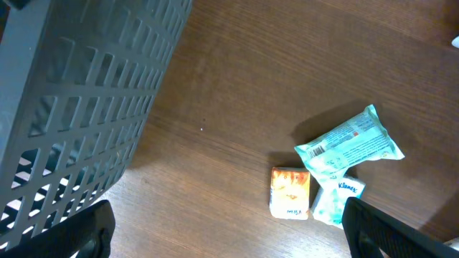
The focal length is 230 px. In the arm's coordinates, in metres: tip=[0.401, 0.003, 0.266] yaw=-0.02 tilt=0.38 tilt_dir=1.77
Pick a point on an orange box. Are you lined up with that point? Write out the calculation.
Orange box: pixel (290, 179)
Going straight down, the gripper lands at: (245, 136)
Error right in the picture ≈ 0.069 m
Error up in the picture ≈ -0.059 m
Picture right, in the arm's axes = (cos(yaw), sin(yaw)) = (cos(-0.02), sin(-0.02)) = (1.000, -0.020)
Picture up, in the arm's axes = (-sin(yaw), cos(yaw)) = (0.020, 1.000)
Move = error right * picture right + error up * picture up = 0.069 * (1.000, -0.020) + (-0.059) * (0.020, 1.000) = (0.068, -0.060) m
Goal = tip + move = (0.401, 0.003) + (0.068, -0.060) = (0.469, -0.057) m
Distance to move = sqrt(0.068^2 + (-0.060)^2) = 0.091 m
Lined up (within 0.02 m)? 0.091 >= 0.02, so no
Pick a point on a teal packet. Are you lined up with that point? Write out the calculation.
Teal packet: pixel (357, 142)
Going straight down, the gripper lands at: (245, 136)
Error right in the picture ≈ 0.156 m
Error up in the picture ≈ -0.002 m
Picture right, in the arm's axes = (cos(yaw), sin(yaw)) = (cos(-0.02), sin(-0.02)) = (1.000, -0.020)
Picture up, in the arm's axes = (-sin(yaw), cos(yaw)) = (0.020, 1.000)
Move = error right * picture right + error up * picture up = 0.156 * (1.000, -0.020) + (-0.002) * (0.020, 1.000) = (0.156, -0.005) m
Goal = tip + move = (0.401, 0.003) + (0.156, -0.005) = (0.557, -0.002) m
Distance to move = sqrt(0.156^2 + (-0.005)^2) = 0.156 m
Lined up (within 0.02 m)? 0.156 >= 0.02, so no
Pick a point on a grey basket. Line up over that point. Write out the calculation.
Grey basket: pixel (87, 49)
Going straight down, the gripper lands at: (245, 136)
Error right in the picture ≈ -0.106 m
Error up in the picture ≈ 0.083 m
Picture right, in the arm's axes = (cos(yaw), sin(yaw)) = (cos(-0.02), sin(-0.02)) = (1.000, -0.020)
Picture up, in the arm's axes = (-sin(yaw), cos(yaw)) = (0.020, 1.000)
Move = error right * picture right + error up * picture up = -0.106 * (1.000, -0.020) + 0.083 * (0.020, 1.000) = (-0.104, 0.085) m
Goal = tip + move = (0.401, 0.003) + (-0.104, 0.085) = (0.297, 0.088) m
Distance to move = sqrt((-0.104)^2 + 0.085^2) = 0.134 m
Already lined up (within 0.02 m)? 0.134 >= 0.02, so no
